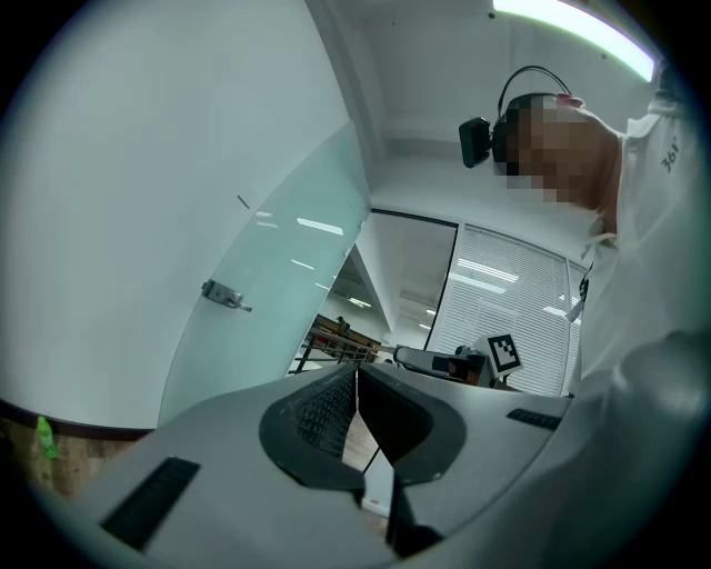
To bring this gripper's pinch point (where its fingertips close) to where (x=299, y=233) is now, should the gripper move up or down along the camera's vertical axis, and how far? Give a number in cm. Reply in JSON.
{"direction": "up", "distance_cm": 33.9}

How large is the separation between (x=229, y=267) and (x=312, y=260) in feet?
1.863

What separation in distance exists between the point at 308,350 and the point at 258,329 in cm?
125.3

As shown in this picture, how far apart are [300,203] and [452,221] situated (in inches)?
52.24

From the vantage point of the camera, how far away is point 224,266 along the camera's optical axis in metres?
0.566

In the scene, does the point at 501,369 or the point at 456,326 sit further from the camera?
the point at 456,326

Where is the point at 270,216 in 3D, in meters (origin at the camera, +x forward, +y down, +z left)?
(0.708, -0.316, 0.395)

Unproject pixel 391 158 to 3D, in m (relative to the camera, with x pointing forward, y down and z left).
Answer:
(2.011, -1.759, -0.514)

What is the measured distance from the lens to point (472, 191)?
146.9 cm

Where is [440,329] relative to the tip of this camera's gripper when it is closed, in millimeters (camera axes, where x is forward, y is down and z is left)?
(920, 255, -563)

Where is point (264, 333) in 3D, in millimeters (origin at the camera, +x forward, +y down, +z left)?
(863, 286, 508)

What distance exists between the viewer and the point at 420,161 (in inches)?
73.05

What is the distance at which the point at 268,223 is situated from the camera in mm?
711

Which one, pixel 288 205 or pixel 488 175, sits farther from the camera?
pixel 488 175

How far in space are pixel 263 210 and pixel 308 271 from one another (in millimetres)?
504

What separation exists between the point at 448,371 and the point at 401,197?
1.825 meters

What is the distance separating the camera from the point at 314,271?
1.163 meters

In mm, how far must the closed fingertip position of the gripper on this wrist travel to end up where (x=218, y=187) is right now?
762

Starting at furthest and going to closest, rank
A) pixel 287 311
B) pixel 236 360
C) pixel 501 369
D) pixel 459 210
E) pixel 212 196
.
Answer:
pixel 459 210, pixel 287 311, pixel 236 360, pixel 212 196, pixel 501 369

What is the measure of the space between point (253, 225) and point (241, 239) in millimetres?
87

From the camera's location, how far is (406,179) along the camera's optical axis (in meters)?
1.754

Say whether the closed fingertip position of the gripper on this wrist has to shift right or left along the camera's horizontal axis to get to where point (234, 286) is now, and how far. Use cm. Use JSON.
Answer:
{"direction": "left", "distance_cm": 52.2}

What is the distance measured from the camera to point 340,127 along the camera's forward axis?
87.0 centimetres

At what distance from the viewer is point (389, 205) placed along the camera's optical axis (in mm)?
1642

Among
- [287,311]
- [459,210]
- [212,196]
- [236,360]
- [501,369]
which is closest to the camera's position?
[501,369]

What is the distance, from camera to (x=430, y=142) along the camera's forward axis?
1.651 m
